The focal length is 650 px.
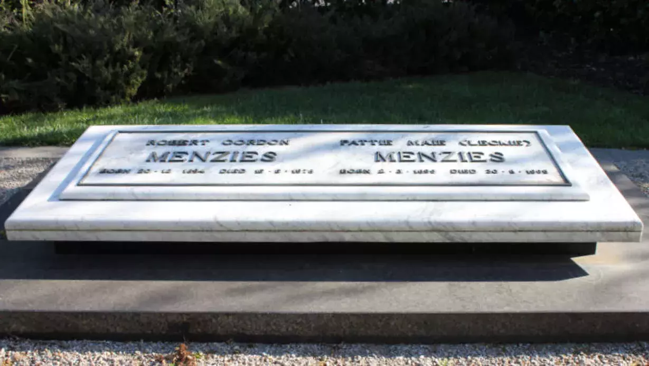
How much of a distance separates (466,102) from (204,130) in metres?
4.88

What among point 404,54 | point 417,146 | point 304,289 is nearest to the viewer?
point 304,289

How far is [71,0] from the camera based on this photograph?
30.9 ft

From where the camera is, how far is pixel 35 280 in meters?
3.10

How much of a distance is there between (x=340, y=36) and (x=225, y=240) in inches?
284

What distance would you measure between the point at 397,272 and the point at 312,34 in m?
6.88

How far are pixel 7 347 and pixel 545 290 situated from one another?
2.43 meters

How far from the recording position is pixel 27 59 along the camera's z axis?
25.6 ft

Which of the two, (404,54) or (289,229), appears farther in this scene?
(404,54)

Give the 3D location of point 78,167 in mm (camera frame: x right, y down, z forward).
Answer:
(-1355, -87, 3566)

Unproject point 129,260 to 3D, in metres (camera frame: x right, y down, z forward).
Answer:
(-0.99, 0.40, 3.30)

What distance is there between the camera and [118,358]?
2779 millimetres

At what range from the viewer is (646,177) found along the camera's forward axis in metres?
5.29

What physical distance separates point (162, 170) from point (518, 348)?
1999mm

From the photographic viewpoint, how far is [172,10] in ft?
30.3

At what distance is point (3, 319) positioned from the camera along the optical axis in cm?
287

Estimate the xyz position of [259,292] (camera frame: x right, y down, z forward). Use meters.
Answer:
(-0.30, 0.51, 3.00)

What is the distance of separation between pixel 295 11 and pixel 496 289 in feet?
24.9

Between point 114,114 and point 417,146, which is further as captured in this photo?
point 114,114

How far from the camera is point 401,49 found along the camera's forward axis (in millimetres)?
10062

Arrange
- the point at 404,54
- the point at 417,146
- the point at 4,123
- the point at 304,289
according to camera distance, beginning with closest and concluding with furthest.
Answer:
the point at 304,289 < the point at 417,146 < the point at 4,123 < the point at 404,54

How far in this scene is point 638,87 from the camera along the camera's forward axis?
9.55 meters

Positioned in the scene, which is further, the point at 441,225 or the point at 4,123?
the point at 4,123
